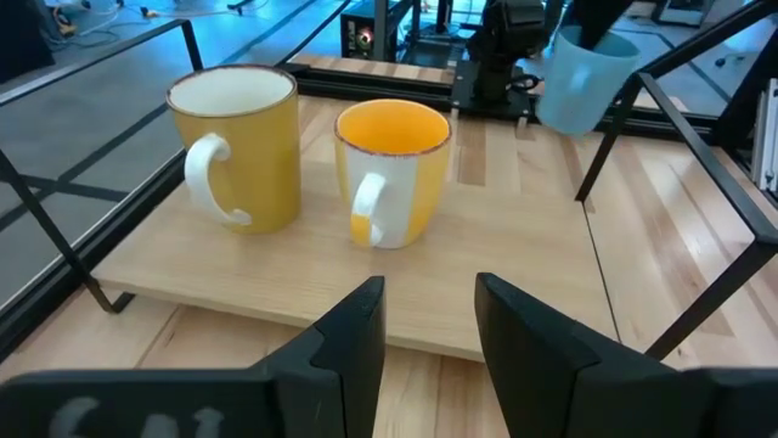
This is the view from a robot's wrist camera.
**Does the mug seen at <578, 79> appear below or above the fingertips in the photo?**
Above.

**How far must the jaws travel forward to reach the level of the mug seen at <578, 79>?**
36.0 centimeters.

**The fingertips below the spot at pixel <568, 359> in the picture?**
No.

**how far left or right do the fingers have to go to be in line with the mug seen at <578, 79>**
19.1 centimeters right.

